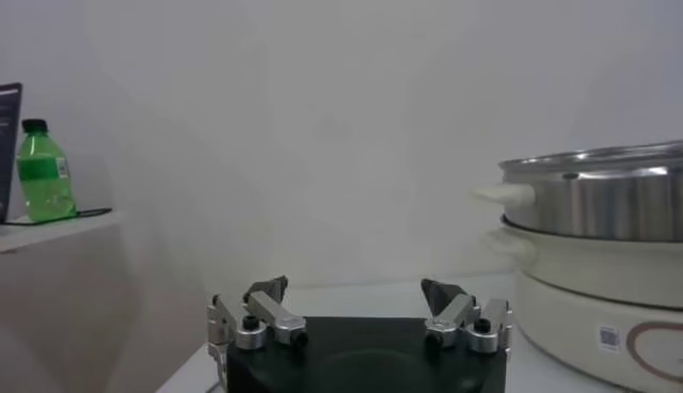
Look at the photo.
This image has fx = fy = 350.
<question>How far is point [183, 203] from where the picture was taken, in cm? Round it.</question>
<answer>74 cm</answer>
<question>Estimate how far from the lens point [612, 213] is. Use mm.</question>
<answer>315 mm</answer>
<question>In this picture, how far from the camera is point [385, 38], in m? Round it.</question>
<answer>0.64 m</answer>
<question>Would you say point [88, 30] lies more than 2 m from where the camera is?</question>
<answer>no</answer>
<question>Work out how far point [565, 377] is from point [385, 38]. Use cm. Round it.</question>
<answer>57 cm</answer>
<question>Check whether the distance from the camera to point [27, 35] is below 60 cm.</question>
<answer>no</answer>
